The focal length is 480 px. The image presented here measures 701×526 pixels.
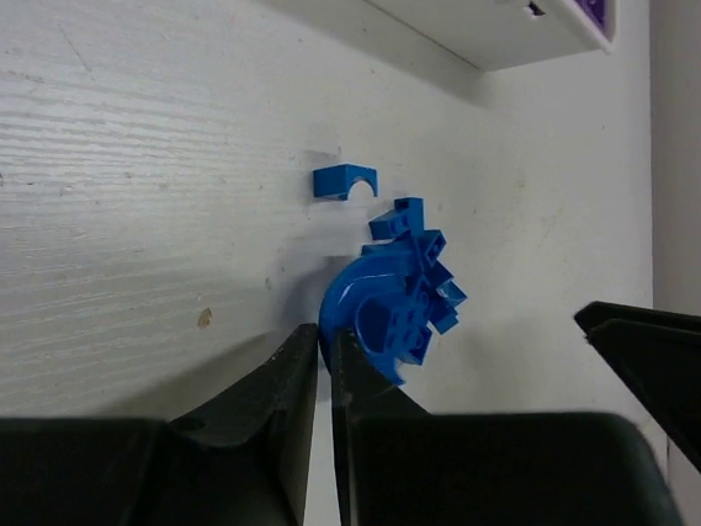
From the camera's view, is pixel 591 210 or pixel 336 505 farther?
pixel 591 210

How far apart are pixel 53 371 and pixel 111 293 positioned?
22 mm

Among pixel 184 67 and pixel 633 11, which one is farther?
pixel 633 11

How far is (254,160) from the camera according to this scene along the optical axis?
5.90 inches

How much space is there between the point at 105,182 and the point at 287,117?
0.06 metres

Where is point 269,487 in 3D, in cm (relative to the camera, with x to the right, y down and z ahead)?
(-1.2, 3.2, 6.7)

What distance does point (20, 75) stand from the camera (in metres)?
0.10

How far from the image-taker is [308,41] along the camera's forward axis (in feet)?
0.55

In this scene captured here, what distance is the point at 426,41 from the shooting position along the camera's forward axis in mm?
219

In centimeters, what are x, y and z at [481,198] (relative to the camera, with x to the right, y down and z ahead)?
(6.8, -3.3, 25.3)

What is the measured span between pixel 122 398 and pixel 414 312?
9.9 cm

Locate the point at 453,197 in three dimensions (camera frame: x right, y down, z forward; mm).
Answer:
(50, -31, 234)

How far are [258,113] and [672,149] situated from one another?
577 mm

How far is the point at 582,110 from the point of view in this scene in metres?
0.37

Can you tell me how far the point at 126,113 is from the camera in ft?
0.40

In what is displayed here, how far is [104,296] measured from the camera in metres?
0.12

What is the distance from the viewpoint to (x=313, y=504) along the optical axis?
6.50 inches

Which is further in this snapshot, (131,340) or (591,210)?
(591,210)

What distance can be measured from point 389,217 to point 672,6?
0.57 m

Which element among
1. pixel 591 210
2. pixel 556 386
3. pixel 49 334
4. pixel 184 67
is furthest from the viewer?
pixel 591 210

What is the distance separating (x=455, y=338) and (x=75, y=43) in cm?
18.8

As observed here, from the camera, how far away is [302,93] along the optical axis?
16.4 cm

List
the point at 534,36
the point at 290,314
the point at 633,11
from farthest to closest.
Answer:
the point at 633,11 → the point at 534,36 → the point at 290,314
